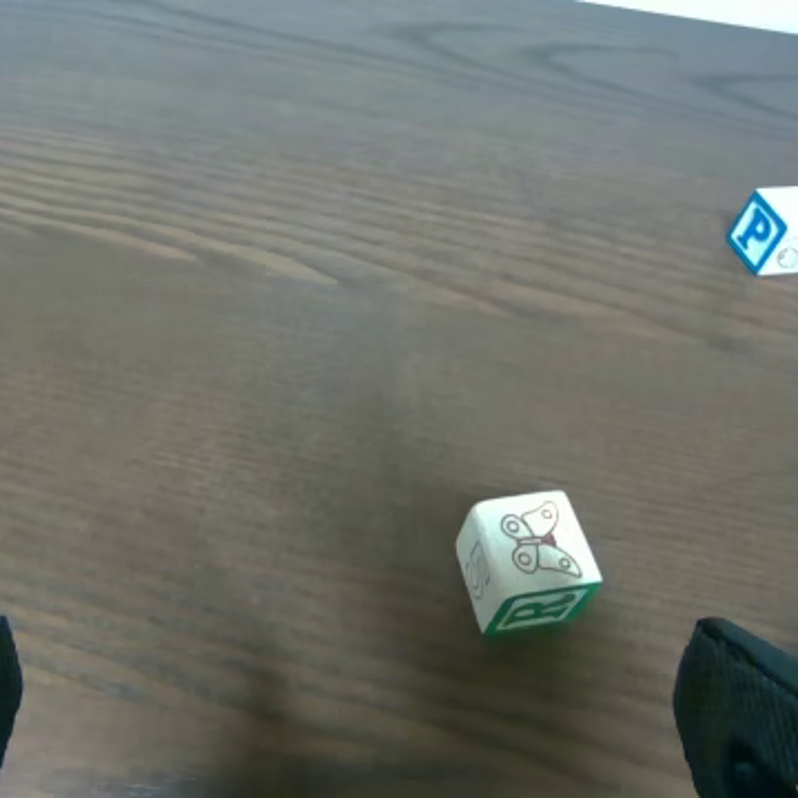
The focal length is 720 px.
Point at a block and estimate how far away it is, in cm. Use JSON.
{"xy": [522, 544], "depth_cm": 20.4}
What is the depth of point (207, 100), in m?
0.40
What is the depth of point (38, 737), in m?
0.19
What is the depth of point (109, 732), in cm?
19.3
